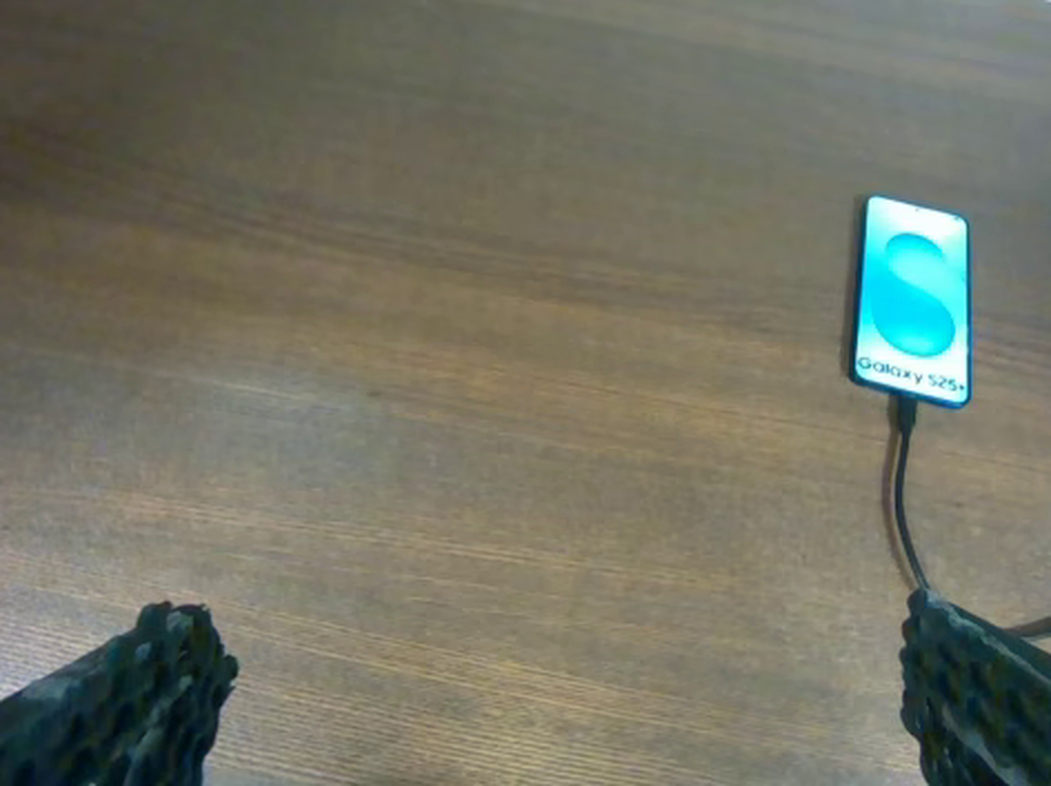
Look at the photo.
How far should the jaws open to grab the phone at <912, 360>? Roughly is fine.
Approximately 77mm.
